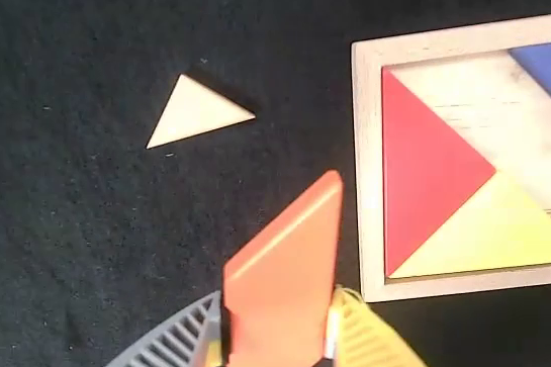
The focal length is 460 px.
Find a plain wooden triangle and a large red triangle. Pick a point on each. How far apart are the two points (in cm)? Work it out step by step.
Plain wooden triangle: pixel (196, 109), depth ≈ 19.0 cm
Large red triangle: pixel (434, 170), depth ≈ 20.0 cm
Difference in the image plane ≈ 10.4 cm
Depth difference = 20.0 - 19.0 = 1.0 cm
Distance = √(difference in the image plane² + depth difference²) = √(10.4² + 1.0²) = 10.4 cm
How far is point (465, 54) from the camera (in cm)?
18.6
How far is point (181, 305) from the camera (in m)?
0.24
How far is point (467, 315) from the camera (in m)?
0.24
